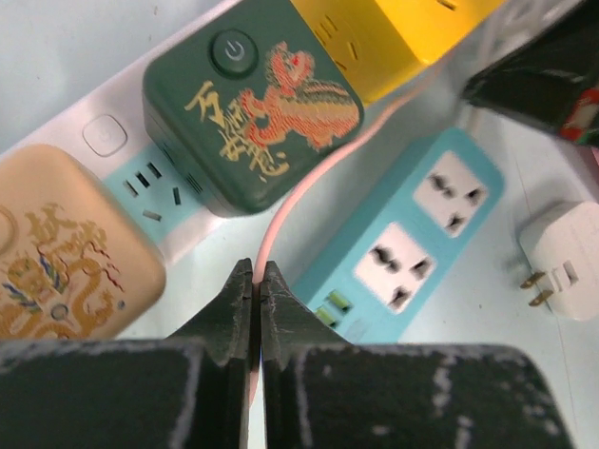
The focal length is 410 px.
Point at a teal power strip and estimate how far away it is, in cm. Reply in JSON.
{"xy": [417, 240], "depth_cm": 20.3}
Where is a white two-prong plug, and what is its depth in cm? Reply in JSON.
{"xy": [579, 257], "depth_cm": 24.6}
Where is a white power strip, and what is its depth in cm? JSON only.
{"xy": [75, 135], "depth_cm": 16.8}
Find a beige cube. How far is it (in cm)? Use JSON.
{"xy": [18, 255], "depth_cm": 10.7}
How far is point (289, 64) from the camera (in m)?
0.128
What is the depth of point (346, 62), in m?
0.172
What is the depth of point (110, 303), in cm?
11.2
